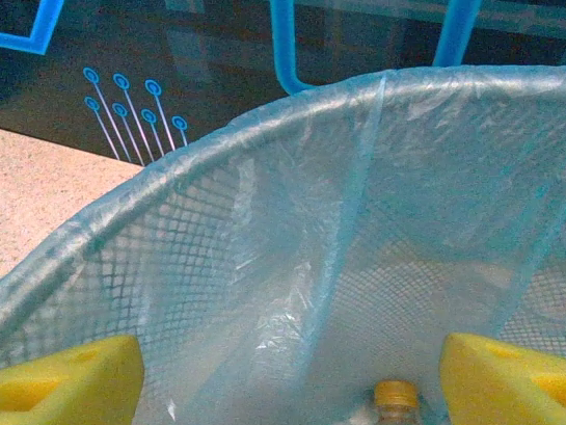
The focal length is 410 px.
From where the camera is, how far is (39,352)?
8.6 centimetres

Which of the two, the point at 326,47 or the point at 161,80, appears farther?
the point at 161,80

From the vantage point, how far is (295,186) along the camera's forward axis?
120 millimetres

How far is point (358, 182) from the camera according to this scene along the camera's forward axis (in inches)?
5.01

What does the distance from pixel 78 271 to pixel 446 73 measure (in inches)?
4.31

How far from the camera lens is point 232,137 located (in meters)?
0.105

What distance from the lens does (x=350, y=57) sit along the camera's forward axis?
28.8 cm

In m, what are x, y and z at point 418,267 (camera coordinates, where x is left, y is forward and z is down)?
(-0.056, 0.168, 0.023)

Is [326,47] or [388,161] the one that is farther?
[326,47]

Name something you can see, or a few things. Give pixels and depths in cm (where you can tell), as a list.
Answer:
- blue liner [293, 241]: 13.6 cm
- yellow cap [397, 394]

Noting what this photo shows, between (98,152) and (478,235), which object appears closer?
(478,235)

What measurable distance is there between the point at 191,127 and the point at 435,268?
1.003 ft

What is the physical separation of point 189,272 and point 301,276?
50 millimetres

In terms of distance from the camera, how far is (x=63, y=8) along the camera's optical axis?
1.137ft

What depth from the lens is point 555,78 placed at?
114mm

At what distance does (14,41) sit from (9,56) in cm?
3.0

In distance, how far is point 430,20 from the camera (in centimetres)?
24.8

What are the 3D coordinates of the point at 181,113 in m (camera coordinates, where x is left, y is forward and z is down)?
(0.100, 0.399, -0.097)
